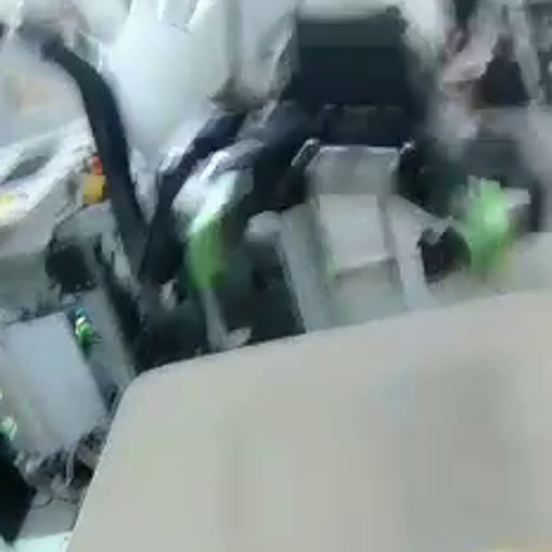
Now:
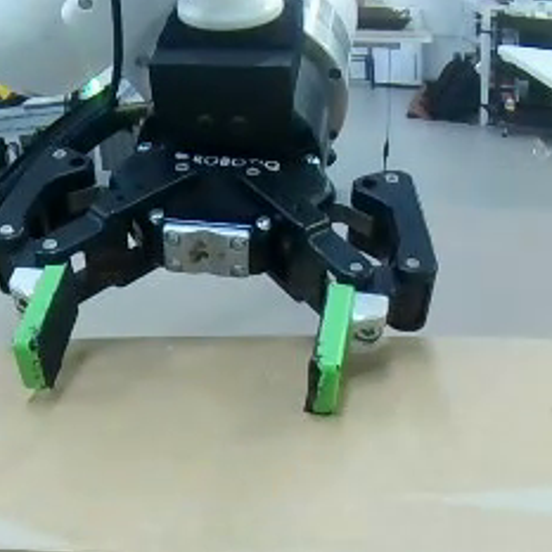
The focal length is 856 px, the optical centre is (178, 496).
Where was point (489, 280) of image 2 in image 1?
out of view
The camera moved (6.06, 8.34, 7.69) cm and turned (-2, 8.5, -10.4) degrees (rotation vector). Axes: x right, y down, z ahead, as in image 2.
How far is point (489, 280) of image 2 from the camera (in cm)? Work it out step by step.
Same point in image 1: out of view, so can't triangulate
Depth by eye ≈ 57.1 cm
